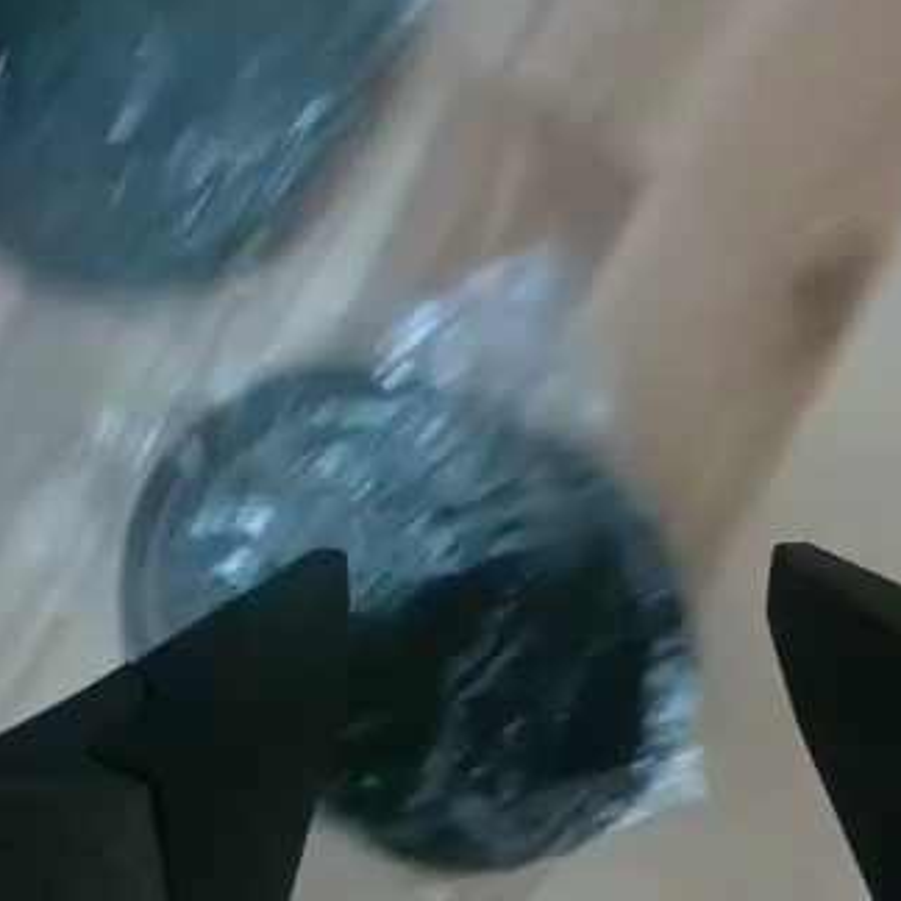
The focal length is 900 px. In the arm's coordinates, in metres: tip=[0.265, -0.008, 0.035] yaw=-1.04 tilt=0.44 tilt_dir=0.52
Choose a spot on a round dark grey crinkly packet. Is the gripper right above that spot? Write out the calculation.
Round dark grey crinkly packet: at (521, 652)
Going straight down, the gripper lands at: (545, 543)
Gap right in the image ≈ -0.004 m
Gap up in the image ≈ -0.019 m
Image right, in the arm's axes = (cos(yaw), sin(yaw)) = (cos(-1.04), sin(-1.04)) = (0.506, -0.862)
Image up, in the arm's axes = (-sin(yaw), cos(yaw)) = (0.862, 0.506)
Move = gap right × image right + gap up × image up = -0.004 × (0.506, -0.862) + (-0.019) × (0.862, 0.506) = (-0.018, -0.006) m
Goal = tip + move = (0.265, -0.008) + (-0.018, -0.006) = (0.247, -0.014) m
Distance to move = √((-0.018)² + (-0.006)²) = 0.019 m
Lined up (within 0.02 m)? 0.019 < 0.02, so yes
